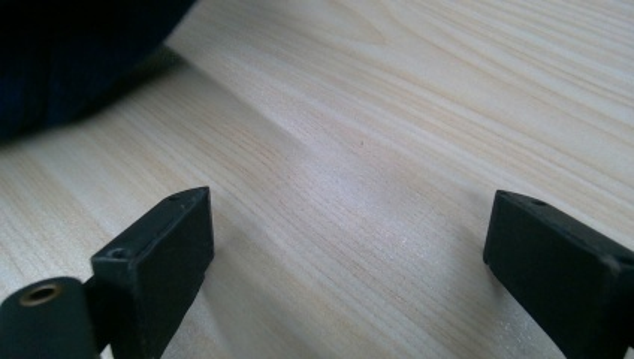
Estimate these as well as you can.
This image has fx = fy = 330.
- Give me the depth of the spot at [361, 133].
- 12.3 centimetres.
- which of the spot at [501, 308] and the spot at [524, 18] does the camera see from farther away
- The spot at [524, 18].
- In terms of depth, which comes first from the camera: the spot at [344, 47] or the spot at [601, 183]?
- The spot at [601, 183].
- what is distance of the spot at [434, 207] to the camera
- 10.9 centimetres.
